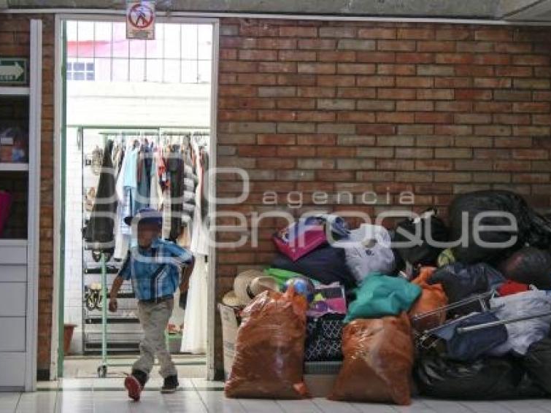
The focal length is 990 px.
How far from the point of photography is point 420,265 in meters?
7.76

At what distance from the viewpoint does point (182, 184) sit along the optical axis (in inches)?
351

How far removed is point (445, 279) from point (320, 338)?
104 cm

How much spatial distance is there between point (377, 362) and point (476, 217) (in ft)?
4.96

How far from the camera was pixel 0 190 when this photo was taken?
300 inches

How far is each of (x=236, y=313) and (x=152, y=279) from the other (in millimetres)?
680

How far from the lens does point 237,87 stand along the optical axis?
7904mm

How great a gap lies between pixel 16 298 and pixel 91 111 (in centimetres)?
272

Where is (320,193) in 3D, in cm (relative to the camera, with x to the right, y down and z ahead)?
(36, -10, 802)

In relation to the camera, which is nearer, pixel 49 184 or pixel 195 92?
pixel 49 184

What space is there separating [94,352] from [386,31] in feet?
13.6

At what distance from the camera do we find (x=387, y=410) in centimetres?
679

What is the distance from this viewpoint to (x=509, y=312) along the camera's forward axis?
7.20 meters

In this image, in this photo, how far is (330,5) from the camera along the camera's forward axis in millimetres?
7904

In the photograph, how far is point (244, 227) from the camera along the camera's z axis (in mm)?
7951

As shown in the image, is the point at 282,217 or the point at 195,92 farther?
the point at 195,92

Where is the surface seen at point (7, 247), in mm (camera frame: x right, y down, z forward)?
(-2000, 308, 7378)

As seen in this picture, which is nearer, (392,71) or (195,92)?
(392,71)

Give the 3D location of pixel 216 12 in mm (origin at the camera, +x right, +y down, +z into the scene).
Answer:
(-469, -1545, 7839)

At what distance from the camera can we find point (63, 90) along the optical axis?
7.84 meters

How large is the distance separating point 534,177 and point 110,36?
4368mm
